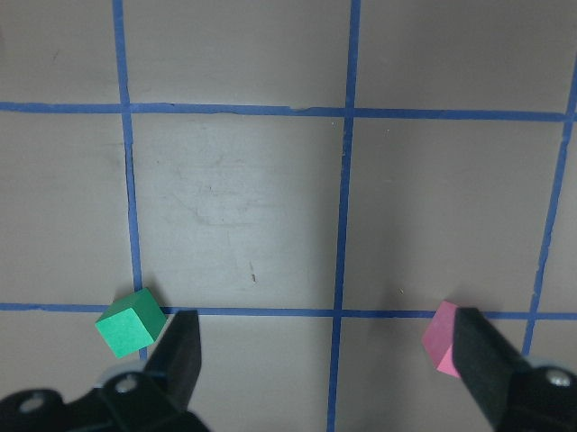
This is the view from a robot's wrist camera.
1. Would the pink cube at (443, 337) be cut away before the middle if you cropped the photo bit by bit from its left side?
no
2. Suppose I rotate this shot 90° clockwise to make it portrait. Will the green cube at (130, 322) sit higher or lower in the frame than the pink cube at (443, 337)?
higher
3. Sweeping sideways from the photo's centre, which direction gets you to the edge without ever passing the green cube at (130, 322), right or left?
right
